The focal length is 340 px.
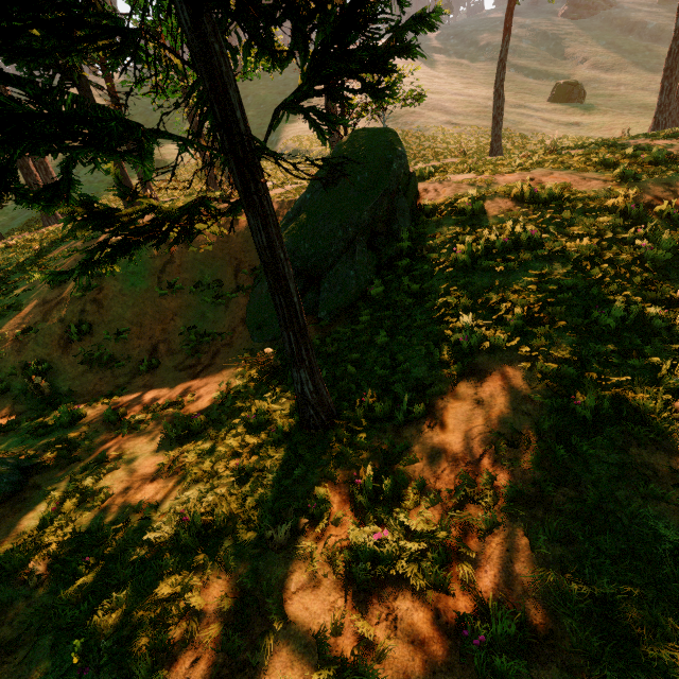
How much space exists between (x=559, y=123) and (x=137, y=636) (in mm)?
46465

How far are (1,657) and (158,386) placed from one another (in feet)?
20.1

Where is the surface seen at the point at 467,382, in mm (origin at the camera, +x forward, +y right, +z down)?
(5730, 2158, 725)

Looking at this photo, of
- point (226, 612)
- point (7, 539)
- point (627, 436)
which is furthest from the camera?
point (7, 539)

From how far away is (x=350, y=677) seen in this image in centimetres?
277

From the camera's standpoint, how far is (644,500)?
3.39m

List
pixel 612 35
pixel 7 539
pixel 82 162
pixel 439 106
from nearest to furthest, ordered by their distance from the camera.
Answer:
pixel 82 162 < pixel 7 539 < pixel 439 106 < pixel 612 35

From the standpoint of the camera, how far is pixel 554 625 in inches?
110

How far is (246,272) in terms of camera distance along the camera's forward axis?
10680 millimetres

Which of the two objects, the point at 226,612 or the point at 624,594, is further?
the point at 226,612

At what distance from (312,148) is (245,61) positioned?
93.6 ft

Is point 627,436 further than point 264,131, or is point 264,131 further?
point 264,131

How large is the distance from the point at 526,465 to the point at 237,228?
34.6 ft

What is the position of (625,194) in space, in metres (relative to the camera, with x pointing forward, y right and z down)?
(8.23, 6.93, -3.51)

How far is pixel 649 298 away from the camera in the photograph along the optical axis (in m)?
5.88

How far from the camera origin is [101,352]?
1002cm

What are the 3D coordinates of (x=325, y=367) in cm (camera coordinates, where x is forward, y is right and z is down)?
(757, -32, 63)

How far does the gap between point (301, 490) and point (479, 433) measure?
2.63 metres

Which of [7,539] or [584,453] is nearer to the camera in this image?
[584,453]

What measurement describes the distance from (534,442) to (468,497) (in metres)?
1.20

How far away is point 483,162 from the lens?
14.4m

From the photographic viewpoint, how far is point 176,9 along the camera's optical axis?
3.82 m

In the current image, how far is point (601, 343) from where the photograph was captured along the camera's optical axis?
5.27 m
